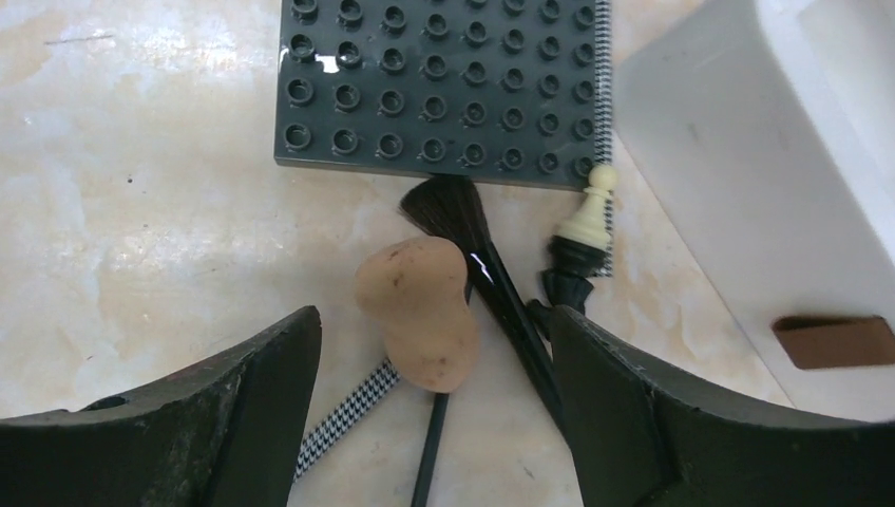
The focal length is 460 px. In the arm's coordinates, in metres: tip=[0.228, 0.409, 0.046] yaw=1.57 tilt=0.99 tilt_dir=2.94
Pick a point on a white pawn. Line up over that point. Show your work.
White pawn: pixel (583, 229)
Spot straight below the gripper: (435, 319)
Offset right in the picture ≈ 0.061 m
Offset up in the picture ≈ 0.034 m
Picture right, in the arm's axes = (cos(yaw), sin(yaw)) = (cos(1.57), sin(1.57)) = (0.001, 1.000)
Picture up, in the arm's axes = (-sin(yaw), cos(yaw)) = (-1.000, 0.001)
Move = offset right · picture right + offset up · picture up = 0.061 · (0.001, 1.000) + 0.034 · (-1.000, 0.001) = (-0.034, 0.061) m
New position = tip + move = (0.228, 0.409) + (-0.034, 0.061) = (0.194, 0.470) m
Length of the move = √((-0.034)² + 0.061²) = 0.070 m
Lined up before moving (within 0.02 m)? 0.070 ≥ 0.02, so no
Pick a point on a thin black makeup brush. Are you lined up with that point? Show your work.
Thin black makeup brush: pixel (442, 205)
Spot straight below the gripper: (435, 319)
Offset right in the picture ≈ 0.007 m
Offset up in the picture ≈ 0.042 m
Picture right, in the arm's axes = (cos(yaw), sin(yaw)) = (cos(1.57), sin(1.57)) = (0.001, 1.000)
Picture up, in the arm's axes = (-sin(yaw), cos(yaw)) = (-1.000, 0.001)
Move = offset right · picture right + offset up · picture up = 0.007 · (0.001, 1.000) + 0.042 · (-1.000, 0.001) = (-0.042, 0.007) m
New position = tip + move = (0.228, 0.409) + (-0.042, 0.007) = (0.186, 0.416) m
Length of the move = √((-0.042)² + 0.007²) = 0.043 m
Lined up (within 0.02 m)? 0.043 ≥ 0.02, so no
